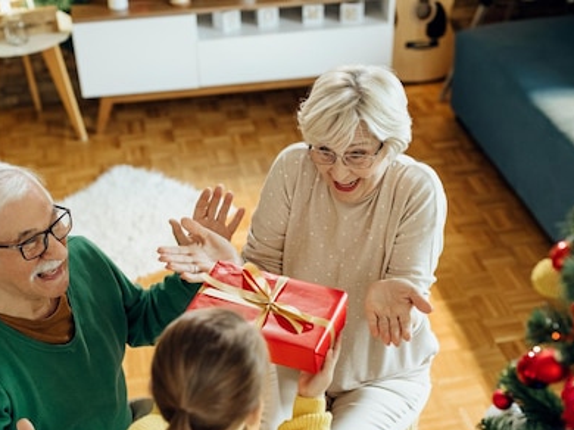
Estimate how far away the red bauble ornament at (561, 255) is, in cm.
107.3
